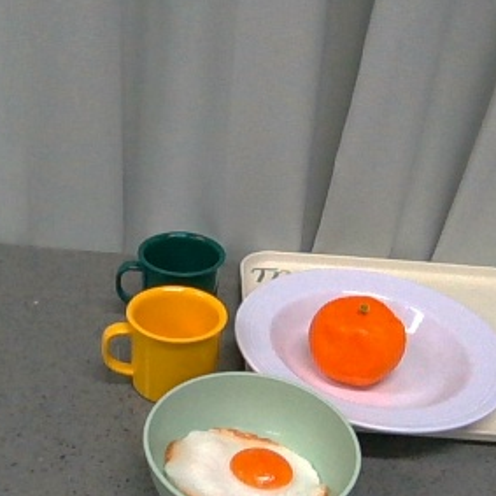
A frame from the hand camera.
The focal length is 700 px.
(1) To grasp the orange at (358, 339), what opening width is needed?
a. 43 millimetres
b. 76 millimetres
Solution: b
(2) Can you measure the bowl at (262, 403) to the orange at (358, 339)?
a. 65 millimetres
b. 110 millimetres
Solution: b
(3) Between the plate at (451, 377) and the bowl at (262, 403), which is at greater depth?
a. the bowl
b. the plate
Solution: b
